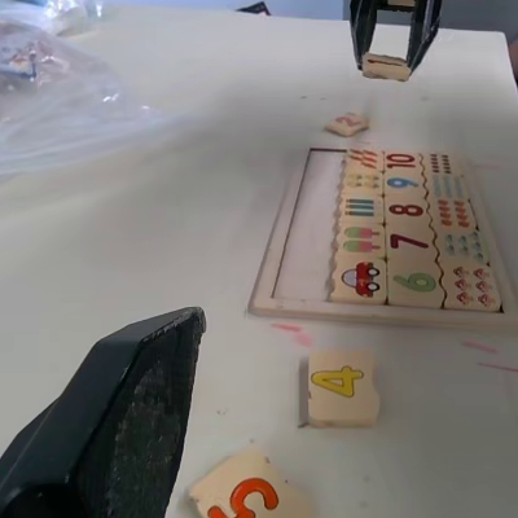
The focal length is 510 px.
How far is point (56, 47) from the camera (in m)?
0.532
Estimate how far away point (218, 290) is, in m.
0.261
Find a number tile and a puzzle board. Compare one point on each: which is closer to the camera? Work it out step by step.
Number tile: at (258, 514), depth ≈ 16.4 cm
Puzzle board: at (382, 236), depth ≈ 29.6 cm
Depths: 16.4 < 29.6
Answer: number tile
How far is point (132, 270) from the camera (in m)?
0.273
